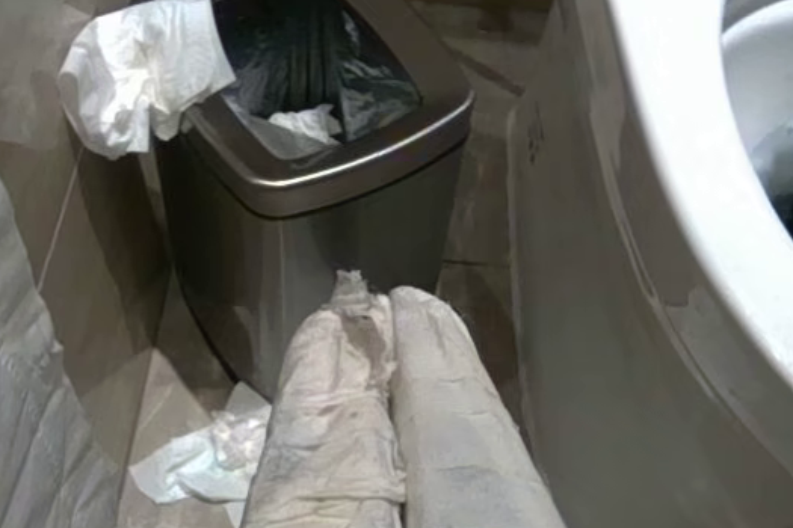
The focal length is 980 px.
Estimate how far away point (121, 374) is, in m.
0.812
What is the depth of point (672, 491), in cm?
67.9
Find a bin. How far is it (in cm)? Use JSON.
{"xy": [286, 213], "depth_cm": 62.5}
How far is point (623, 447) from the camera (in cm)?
70.9
